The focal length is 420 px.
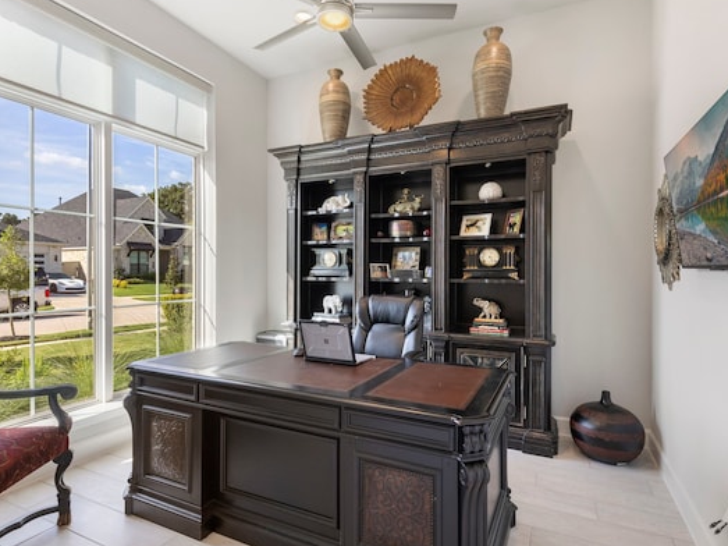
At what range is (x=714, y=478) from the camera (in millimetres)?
1935

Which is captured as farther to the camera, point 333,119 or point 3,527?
point 333,119

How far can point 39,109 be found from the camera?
2.83 metres

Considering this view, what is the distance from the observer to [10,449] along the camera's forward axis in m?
1.87

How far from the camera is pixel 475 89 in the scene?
336 centimetres

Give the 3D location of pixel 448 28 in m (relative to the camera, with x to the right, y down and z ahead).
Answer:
(0.77, -2.21, 3.81)

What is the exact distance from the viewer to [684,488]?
2359mm

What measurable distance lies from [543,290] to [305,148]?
2.52 metres

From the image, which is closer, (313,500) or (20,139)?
(313,500)

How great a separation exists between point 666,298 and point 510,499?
5.52ft

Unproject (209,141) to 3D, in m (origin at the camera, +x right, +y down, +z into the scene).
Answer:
(-1.53, -1.30, 4.08)

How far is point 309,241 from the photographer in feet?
13.9

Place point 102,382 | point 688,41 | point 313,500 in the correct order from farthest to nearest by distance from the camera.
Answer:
1. point 102,382
2. point 688,41
3. point 313,500

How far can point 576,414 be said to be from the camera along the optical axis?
3076 mm

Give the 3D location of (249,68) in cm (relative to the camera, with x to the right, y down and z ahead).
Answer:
(-125, -223, 454)

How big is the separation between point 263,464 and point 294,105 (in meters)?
3.89

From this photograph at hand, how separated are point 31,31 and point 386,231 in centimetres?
302

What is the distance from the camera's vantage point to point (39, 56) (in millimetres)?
2759

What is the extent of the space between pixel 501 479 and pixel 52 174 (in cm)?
348

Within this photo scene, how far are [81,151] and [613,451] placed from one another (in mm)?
4388

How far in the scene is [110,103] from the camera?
10.5 ft

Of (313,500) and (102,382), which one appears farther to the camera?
(102,382)

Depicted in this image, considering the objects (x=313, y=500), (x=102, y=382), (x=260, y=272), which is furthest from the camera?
(x=260, y=272)
